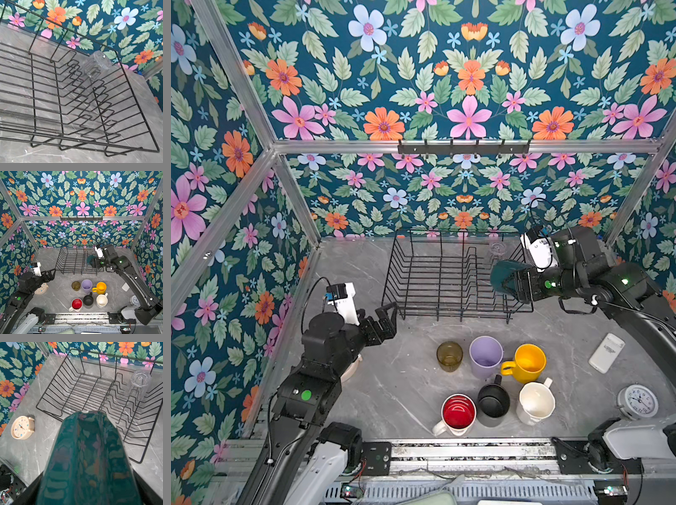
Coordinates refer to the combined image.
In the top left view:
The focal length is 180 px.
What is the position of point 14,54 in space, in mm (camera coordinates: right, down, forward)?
(-203, -73, 499)

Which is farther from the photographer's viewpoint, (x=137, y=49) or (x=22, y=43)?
(x=137, y=49)

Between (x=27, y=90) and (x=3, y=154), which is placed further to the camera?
(x=27, y=90)

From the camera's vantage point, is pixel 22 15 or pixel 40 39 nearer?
pixel 22 15

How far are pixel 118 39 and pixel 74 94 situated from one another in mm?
354

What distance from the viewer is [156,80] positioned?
100.3cm

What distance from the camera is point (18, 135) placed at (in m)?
0.378

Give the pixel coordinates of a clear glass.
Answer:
(96, 62)

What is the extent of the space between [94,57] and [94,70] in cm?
3.8

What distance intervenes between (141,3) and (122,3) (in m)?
0.074

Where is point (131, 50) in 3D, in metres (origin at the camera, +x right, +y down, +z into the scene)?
(0.213, -0.132, 0.872)

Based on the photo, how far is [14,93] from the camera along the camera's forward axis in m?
0.424

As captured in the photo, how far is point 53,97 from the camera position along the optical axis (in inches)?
19.94

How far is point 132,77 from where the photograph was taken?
2.978ft

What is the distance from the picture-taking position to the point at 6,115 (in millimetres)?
382

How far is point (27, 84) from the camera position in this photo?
1.540 feet

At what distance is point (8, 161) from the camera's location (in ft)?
1.097

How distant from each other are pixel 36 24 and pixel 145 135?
537mm
